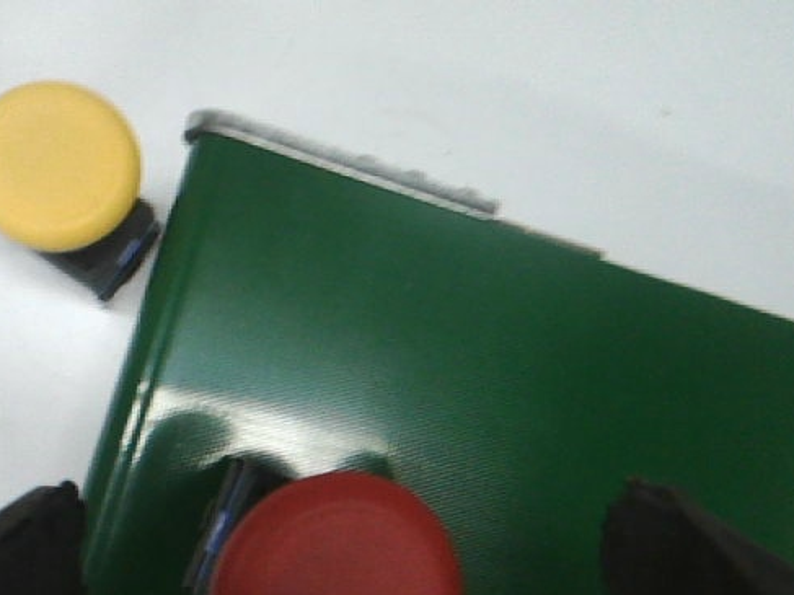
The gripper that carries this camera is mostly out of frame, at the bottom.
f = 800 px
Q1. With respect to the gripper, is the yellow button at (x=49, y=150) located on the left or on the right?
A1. Left.

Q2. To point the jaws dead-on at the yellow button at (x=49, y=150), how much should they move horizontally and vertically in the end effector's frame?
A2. 6.7 centimetres left; 5.1 centimetres up.

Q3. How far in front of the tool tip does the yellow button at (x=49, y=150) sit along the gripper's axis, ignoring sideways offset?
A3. 9.2 centimetres.

